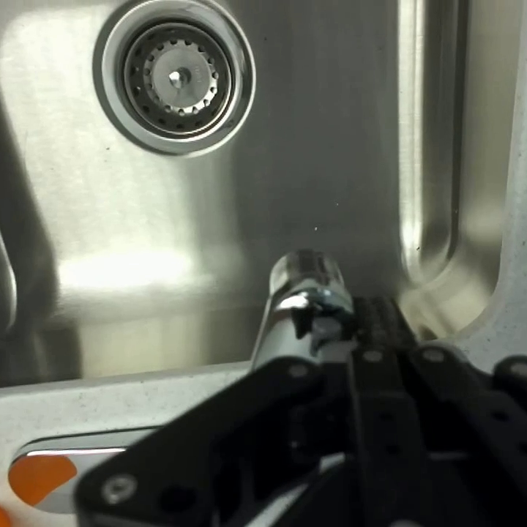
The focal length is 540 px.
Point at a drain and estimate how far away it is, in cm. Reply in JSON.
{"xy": [175, 79], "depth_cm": 42.4}
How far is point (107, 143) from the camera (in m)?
0.429
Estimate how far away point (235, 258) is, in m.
0.466
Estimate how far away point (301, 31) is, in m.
0.399
